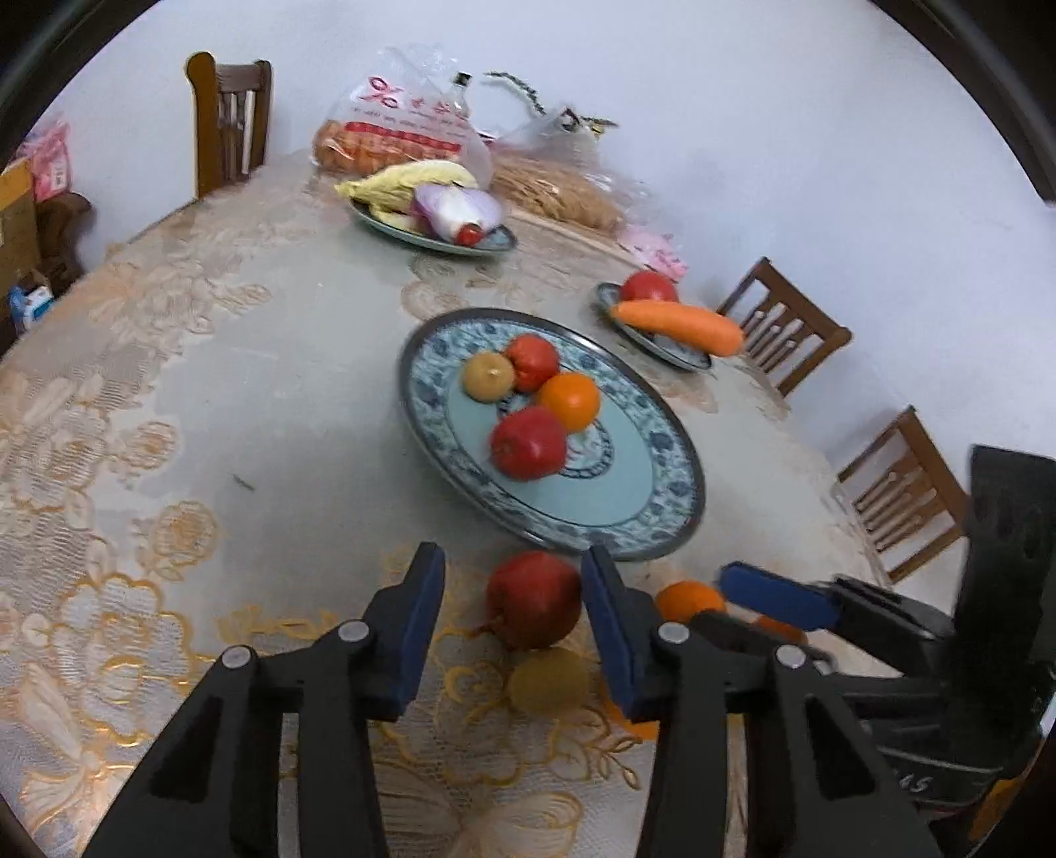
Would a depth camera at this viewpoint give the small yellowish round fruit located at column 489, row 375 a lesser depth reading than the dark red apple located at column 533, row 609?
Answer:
no
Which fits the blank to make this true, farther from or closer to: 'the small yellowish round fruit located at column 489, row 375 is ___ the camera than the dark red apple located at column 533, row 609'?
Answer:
farther from
